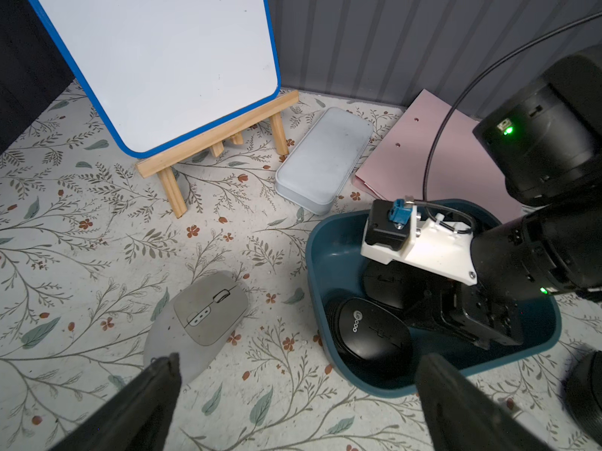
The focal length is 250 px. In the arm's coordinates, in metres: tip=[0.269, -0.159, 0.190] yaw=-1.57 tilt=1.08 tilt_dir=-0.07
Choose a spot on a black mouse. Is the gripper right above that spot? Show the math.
Black mouse: pixel (394, 293)
Going straight down, the gripper lands at: (271, 395)
Offset right in the picture ≈ 0.138 m
Offset up in the picture ≈ 0.093 m
Picture right, in the arm's axes = (cos(yaw), sin(yaw)) = (cos(-1.57), sin(-1.57)) = (0.001, -1.000)
Picture up, in the arm's axes = (-sin(yaw), cos(yaw)) = (1.000, 0.001)
Move = offset right × picture right + offset up × picture up = 0.138 × (0.001, -1.000) + 0.093 × (1.000, 0.001) = (0.093, -0.138) m
Goal = tip + move = (0.269, -0.159) + (0.093, -0.138) = (0.362, -0.297) m
Length of the move = √(0.093² + (-0.138)²) = 0.166 m
Lined up (within 0.02 m)? 0.166 ≥ 0.02, so no
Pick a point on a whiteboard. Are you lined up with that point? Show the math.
Whiteboard: pixel (173, 66)
Going straight down, the gripper lands at: (271, 395)
Offset right in the picture ≈ -0.118 m
Offset up in the picture ≈ 0.257 m
Picture right, in the arm's axes = (cos(yaw), sin(yaw)) = (cos(-1.57), sin(-1.57)) = (0.001, -1.000)
Picture up, in the arm's axes = (-sin(yaw), cos(yaw)) = (1.000, 0.001)
Move = offset right × picture right + offset up × picture up = -0.118 × (0.001, -1.000) + 0.257 × (1.000, 0.001) = (0.257, 0.118) m
Goal = tip + move = (0.269, -0.159) + (0.257, 0.118) = (0.526, -0.041) m
Length of the move = √(0.257² + 0.118²) = 0.283 m
Lined up (within 0.02 m)? 0.283 ≥ 0.02, so no
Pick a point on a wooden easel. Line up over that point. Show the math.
Wooden easel: pixel (156, 165)
Going straight down, the gripper lands at: (271, 395)
Offset right in the picture ≈ -0.132 m
Offset up in the picture ≈ 0.186 m
Picture right, in the arm's axes = (cos(yaw), sin(yaw)) = (cos(-1.57), sin(-1.57)) = (0.001, -1.000)
Picture up, in the arm's axes = (-sin(yaw), cos(yaw)) = (1.000, 0.001)
Move = offset right × picture right + offset up × picture up = -0.132 × (0.001, -1.000) + 0.186 × (1.000, 0.001) = (0.186, 0.132) m
Goal = tip + move = (0.269, -0.159) + (0.186, 0.132) = (0.455, -0.027) m
Length of the move = √(0.186² + 0.132²) = 0.228 m
Lined up to begin with (within 0.02 m)? 0.228 ≥ 0.02, so no
